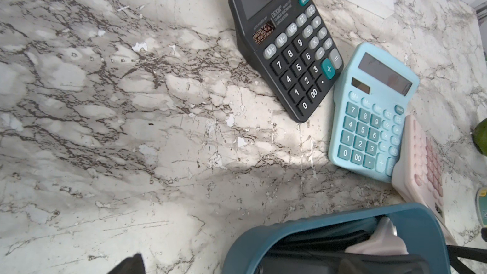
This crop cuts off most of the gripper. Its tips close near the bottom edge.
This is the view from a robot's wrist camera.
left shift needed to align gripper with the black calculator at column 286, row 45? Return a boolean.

False

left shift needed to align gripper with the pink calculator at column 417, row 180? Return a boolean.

False

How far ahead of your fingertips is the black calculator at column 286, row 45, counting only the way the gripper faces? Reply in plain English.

Along the tool axis, the black calculator at column 286, row 45 sits beyond the tool tip by 192 mm.

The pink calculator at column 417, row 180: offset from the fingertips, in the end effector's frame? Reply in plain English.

The fingertips will meet the pink calculator at column 417, row 180 after a gripper-frame move of 217 mm to the right, 63 mm down and 153 mm forward.

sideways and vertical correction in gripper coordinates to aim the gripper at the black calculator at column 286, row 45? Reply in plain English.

To center the black calculator at column 286, row 45 on the tool axis, the gripper moves 51 mm to the right and 77 mm up.

